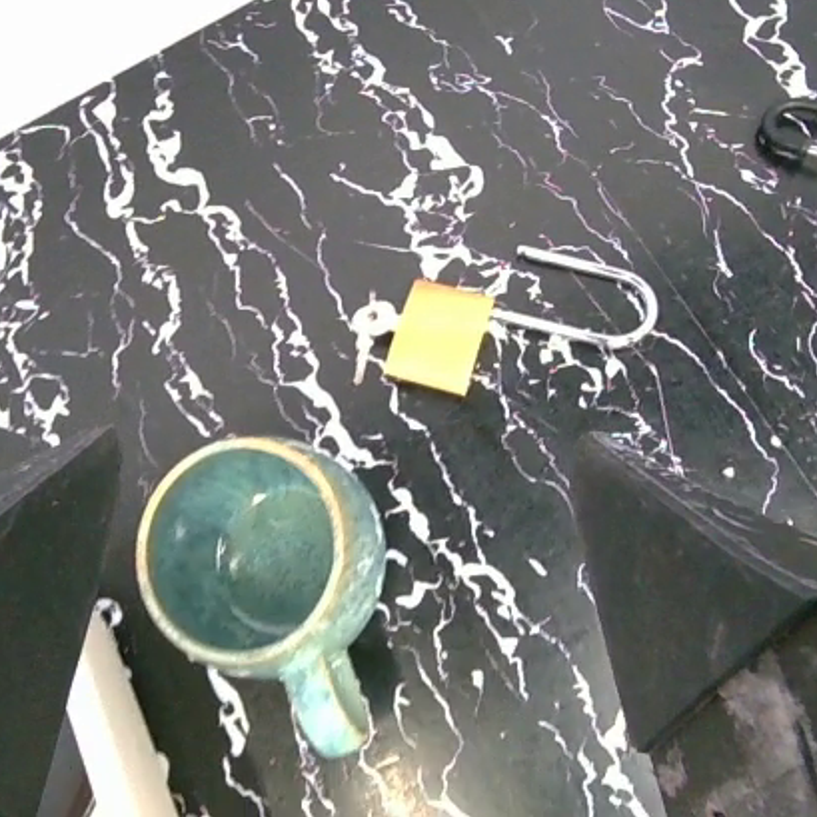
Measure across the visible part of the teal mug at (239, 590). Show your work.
Physical size ≈ 10.0 cm
Opposite edges: (139, 581), (373, 604)
Size in the image = √((373 - 139)² + (604 - 581)²) = 235 px
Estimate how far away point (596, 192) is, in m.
0.434
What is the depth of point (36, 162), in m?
0.528
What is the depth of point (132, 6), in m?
0.499
